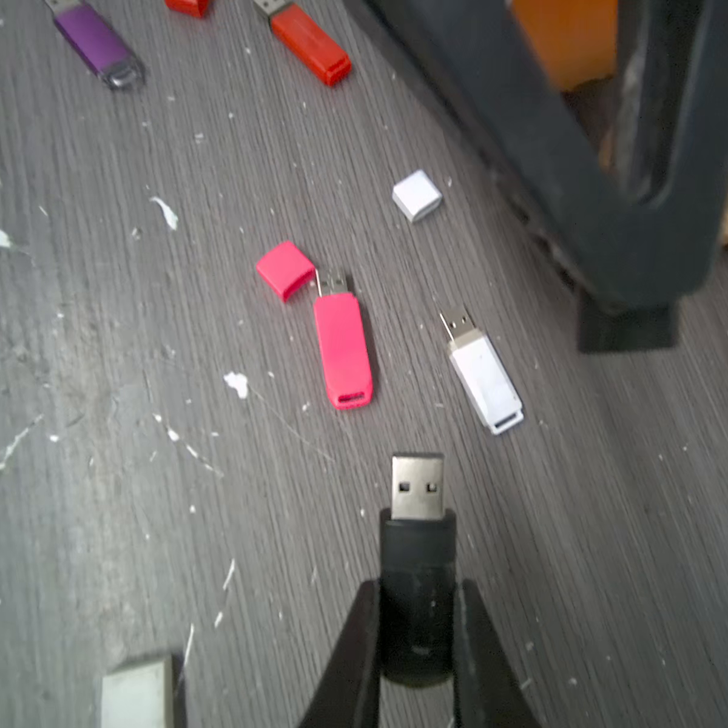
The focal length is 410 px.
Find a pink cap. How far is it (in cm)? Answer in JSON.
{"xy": [284, 269], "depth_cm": 16.8}
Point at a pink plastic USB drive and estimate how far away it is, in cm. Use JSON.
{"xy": [343, 347], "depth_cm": 16.3}
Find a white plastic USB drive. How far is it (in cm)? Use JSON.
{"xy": [481, 372], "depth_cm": 17.2}
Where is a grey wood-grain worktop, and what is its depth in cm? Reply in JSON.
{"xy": [50, 503], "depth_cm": 14.1}
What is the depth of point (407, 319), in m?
0.181
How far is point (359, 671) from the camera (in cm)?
7.0
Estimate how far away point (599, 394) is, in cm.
19.0
